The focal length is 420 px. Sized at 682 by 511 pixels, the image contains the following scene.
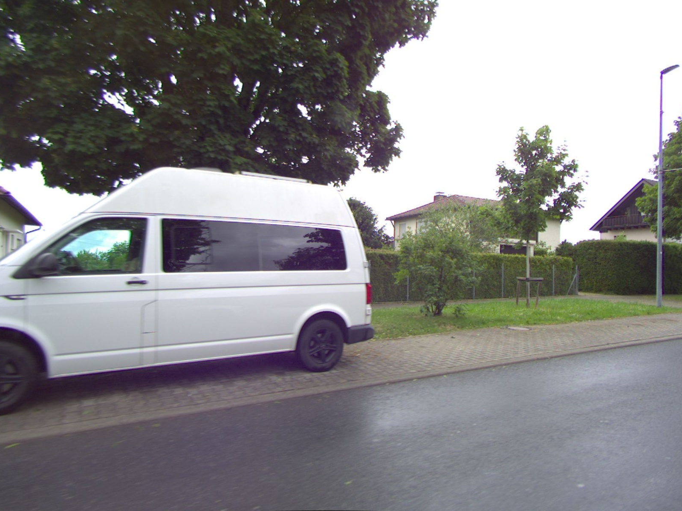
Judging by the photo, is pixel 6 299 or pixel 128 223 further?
pixel 128 223

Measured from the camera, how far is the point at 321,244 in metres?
5.70

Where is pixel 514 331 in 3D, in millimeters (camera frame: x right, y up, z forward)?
(3601, -1529, 8854)

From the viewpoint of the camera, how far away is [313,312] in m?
5.52

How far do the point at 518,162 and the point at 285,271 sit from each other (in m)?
12.4

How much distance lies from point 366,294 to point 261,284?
1.59 metres

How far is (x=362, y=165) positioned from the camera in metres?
10.0

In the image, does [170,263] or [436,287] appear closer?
[170,263]

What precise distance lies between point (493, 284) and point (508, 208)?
6.14 m

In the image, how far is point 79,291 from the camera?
399 cm

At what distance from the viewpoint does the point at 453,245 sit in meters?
11.5

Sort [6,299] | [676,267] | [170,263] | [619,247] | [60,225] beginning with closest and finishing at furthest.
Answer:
[6,299] → [60,225] → [170,263] → [619,247] → [676,267]

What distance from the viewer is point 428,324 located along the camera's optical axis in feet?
31.7

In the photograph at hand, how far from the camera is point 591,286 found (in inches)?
962

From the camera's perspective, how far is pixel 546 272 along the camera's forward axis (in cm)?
2161

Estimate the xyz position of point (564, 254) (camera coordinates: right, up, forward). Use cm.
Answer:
(1357, 8, 2603)

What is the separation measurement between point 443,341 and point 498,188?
8.10 meters

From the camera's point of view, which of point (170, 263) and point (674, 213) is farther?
point (674, 213)

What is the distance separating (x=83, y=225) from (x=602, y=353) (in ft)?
26.0

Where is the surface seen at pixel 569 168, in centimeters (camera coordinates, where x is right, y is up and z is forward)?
(772, 282, 1448)

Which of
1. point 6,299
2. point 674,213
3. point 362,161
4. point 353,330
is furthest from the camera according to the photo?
point 674,213

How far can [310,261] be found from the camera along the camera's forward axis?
5.42 metres

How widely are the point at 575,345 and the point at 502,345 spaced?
1.44 m
